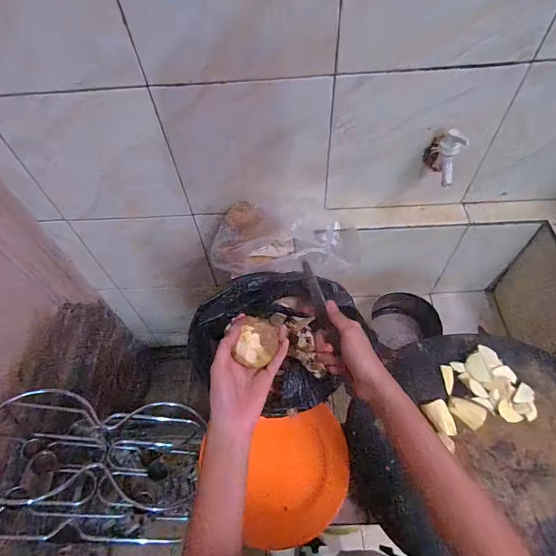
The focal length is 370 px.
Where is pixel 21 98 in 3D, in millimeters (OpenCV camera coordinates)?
(-426, -297, 622)

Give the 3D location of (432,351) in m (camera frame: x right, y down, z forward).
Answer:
(0.246, 0.118, 0.595)

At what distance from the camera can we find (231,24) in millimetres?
539

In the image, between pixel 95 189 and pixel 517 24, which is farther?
pixel 95 189

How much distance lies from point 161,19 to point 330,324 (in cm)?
48.1

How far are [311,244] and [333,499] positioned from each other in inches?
17.40

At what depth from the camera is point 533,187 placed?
77.4 cm

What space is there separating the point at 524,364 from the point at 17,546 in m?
1.043

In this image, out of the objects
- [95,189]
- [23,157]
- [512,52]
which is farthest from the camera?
[95,189]

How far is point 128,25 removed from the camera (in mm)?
535

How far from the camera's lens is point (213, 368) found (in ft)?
1.359

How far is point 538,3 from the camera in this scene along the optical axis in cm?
52.3

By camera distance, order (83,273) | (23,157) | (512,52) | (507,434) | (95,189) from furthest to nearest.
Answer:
(83,273) > (95,189) > (23,157) > (512,52) > (507,434)

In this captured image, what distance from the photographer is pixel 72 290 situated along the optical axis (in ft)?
3.398

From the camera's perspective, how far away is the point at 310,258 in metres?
0.767

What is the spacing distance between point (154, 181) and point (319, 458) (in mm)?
611

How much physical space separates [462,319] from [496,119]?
542 mm

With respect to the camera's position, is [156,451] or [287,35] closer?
[287,35]

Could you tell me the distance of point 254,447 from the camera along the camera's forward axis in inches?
22.25

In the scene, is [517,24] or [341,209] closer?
[517,24]

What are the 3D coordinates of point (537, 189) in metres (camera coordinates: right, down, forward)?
(0.530, -0.179, 0.774)

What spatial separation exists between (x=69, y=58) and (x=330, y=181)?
18.99 inches

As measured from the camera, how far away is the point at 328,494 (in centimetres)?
52.3
